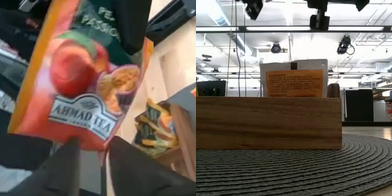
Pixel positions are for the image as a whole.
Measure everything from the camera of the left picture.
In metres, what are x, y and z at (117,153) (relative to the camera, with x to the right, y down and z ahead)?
(0.007, 0.022, 0.090)

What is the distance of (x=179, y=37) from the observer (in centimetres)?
52.9

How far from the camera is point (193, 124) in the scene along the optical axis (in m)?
0.412

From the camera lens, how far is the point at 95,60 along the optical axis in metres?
0.105

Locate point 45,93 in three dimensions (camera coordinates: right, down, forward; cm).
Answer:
(-2.4, -0.2, 10.2)

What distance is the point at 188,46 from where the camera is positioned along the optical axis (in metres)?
0.496

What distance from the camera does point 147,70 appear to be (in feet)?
1.866

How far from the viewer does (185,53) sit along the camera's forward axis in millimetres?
498

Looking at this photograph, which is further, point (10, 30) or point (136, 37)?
point (10, 30)

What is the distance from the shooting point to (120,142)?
0.317 ft

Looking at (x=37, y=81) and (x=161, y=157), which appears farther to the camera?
(x=161, y=157)

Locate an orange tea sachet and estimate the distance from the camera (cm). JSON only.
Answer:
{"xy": [82, 77], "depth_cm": 10.4}

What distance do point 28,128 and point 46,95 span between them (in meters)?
0.019

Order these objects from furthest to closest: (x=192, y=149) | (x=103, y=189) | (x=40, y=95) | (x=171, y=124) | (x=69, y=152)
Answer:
(x=103, y=189), (x=171, y=124), (x=192, y=149), (x=40, y=95), (x=69, y=152)

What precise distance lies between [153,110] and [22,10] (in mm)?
281

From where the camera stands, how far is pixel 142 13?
11.5 centimetres
